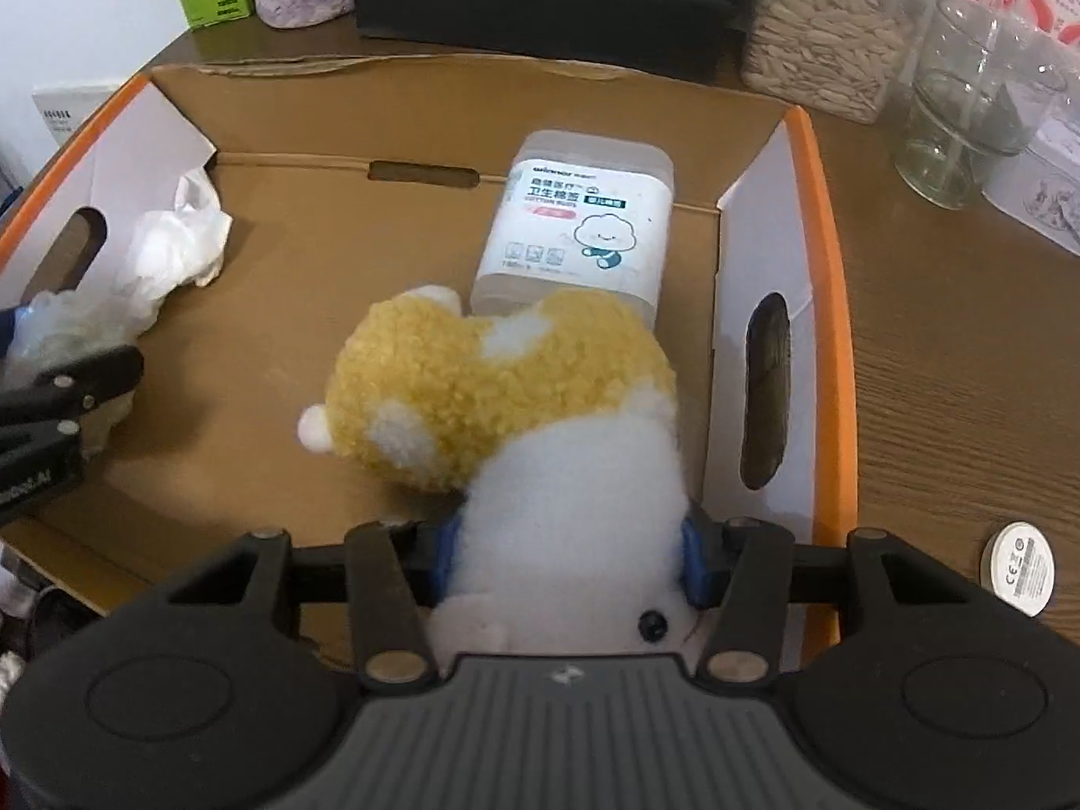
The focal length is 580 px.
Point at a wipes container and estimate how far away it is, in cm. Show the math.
Location: (584, 212)
Edge pixels: (494, 218), (666, 245)
Apparent size = sqrt((666 - 494)**2 + (245 - 218)**2) = 174 px
Real size ~ 6.1 cm
Depth = focal length * real size / apparent size = 580 * 6.1 / 174 = 20.3 cm
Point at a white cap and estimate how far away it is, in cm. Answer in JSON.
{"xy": [1017, 561], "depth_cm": 17.0}
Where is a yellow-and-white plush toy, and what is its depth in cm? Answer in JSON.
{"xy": [432, 389], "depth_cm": 13.6}
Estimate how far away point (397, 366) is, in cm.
14.0
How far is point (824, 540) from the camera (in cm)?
12.0
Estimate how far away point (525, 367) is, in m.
0.131
